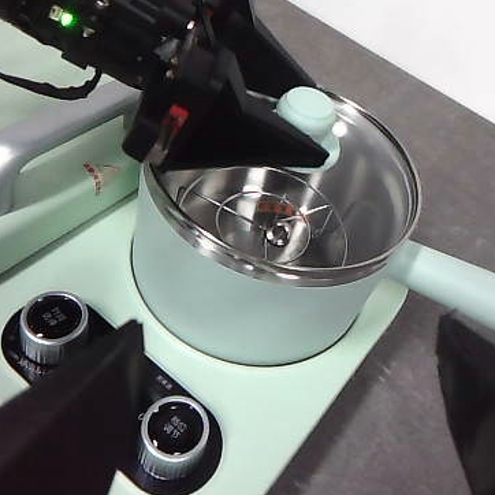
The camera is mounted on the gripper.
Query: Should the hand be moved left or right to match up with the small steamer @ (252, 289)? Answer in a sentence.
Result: To bring the tool in line with the small steamer @ (252, 289), nudge it left.
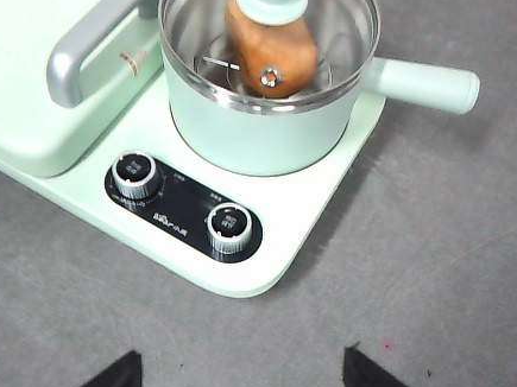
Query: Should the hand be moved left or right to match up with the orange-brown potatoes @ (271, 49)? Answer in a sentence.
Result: To bring the tool in line with the orange-brown potatoes @ (271, 49), nudge it right.
